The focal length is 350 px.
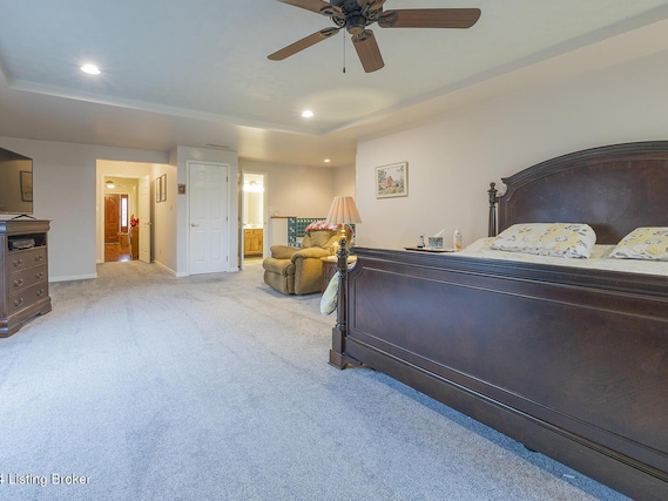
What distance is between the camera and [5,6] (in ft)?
7.54

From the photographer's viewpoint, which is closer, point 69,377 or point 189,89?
point 69,377

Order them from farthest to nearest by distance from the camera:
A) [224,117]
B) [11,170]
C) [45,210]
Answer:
[45,210] > [224,117] > [11,170]

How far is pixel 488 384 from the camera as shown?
1662 mm

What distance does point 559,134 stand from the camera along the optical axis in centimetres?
322

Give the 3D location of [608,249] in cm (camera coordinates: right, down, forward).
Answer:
(208, -1, 265)

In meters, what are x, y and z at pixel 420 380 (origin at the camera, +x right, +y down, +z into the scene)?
(0.49, 0.74, 1.99)

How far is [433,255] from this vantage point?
1.89 m

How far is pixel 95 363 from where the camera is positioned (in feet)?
8.45

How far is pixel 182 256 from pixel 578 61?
20.0 feet

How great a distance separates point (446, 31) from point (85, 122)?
4.61 metres

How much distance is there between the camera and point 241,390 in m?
2.19

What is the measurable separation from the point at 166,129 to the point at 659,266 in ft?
18.1

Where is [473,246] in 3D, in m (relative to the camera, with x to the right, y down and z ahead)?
(1.33, -0.03, 3.32)

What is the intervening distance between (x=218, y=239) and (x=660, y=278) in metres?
6.50

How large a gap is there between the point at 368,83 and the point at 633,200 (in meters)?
2.52

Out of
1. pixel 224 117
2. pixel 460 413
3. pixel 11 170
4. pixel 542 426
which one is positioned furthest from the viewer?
pixel 224 117

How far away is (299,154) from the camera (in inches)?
273

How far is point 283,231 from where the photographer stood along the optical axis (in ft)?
27.2

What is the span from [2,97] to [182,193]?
2.68m

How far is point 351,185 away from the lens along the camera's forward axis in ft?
27.1
